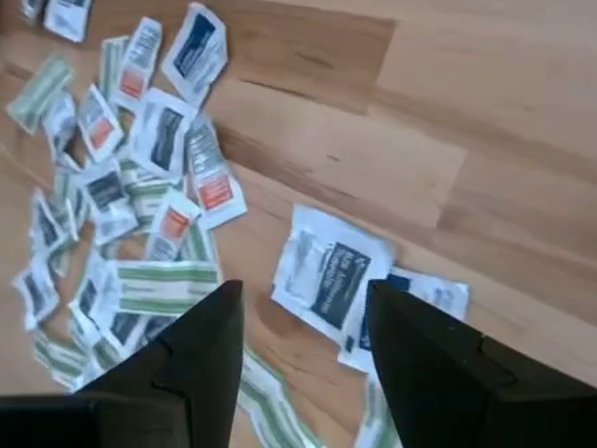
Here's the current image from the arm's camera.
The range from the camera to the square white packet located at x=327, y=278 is 21.6 cm.
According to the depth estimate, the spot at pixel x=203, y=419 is 6.5 cm from the camera.
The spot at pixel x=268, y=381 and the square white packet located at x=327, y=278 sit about 6.7 cm from each other.
